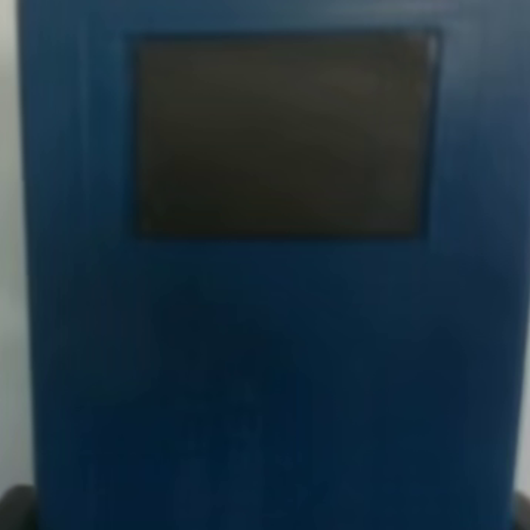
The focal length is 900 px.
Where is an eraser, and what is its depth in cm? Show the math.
Position in the image: (279, 363)
Edges: (31, 346), (524, 346)
Apparent size = 524 - 31 = 493 px
Physical size: about 5.1 cm
Distance = focal length * physical size / apparent size = 900 * 5.1 / 493 = 9.3 cm
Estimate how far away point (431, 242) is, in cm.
9.1
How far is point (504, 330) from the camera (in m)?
0.092
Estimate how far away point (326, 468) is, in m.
0.096
